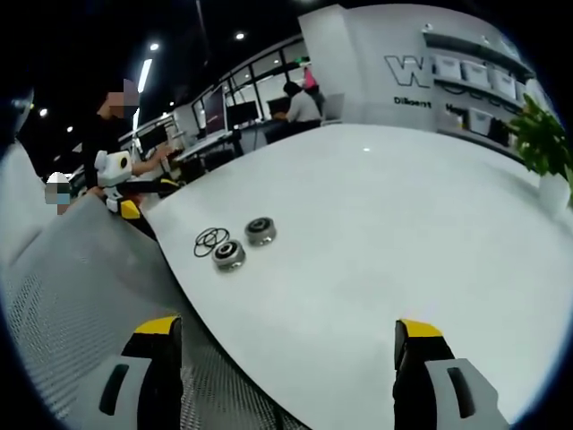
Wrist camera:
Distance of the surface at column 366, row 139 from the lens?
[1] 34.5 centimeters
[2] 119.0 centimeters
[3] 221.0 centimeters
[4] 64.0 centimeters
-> 4
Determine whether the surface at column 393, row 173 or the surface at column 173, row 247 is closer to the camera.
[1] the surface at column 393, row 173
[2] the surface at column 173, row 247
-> 2
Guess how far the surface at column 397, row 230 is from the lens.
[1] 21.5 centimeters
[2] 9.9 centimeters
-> 1
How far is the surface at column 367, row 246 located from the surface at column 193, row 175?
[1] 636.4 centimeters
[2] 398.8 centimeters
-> 2
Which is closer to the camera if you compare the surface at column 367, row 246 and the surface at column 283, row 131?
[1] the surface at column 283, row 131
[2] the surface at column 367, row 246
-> 2
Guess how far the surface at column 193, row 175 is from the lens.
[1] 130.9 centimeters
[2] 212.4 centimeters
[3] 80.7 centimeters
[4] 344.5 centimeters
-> 4
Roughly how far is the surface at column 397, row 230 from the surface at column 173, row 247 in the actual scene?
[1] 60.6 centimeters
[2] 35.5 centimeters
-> 2
